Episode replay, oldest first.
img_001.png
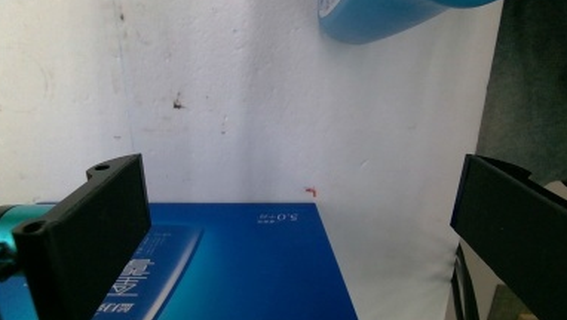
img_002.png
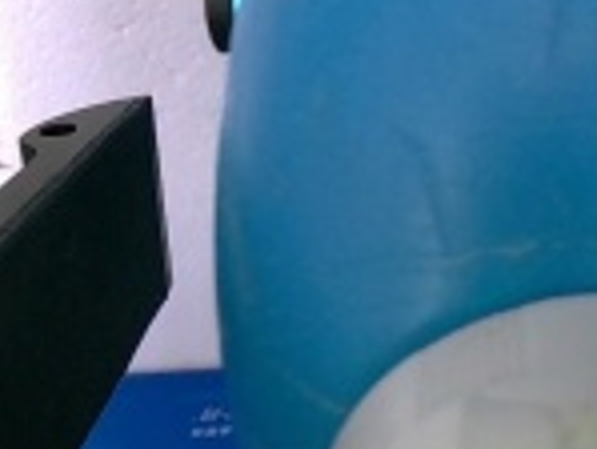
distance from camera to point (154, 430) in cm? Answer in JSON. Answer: {"value_cm": 31.3}
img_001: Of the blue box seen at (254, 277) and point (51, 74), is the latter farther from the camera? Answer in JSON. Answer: {"value": true}
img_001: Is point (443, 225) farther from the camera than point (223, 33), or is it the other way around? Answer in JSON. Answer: {"value": "point (443, 225)"}
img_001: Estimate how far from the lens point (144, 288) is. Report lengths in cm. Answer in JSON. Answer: {"value_cm": 17.5}
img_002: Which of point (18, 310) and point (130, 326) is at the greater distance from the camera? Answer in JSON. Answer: {"value": "point (130, 326)"}
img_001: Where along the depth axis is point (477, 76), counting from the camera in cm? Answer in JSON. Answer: {"value_cm": 27.0}
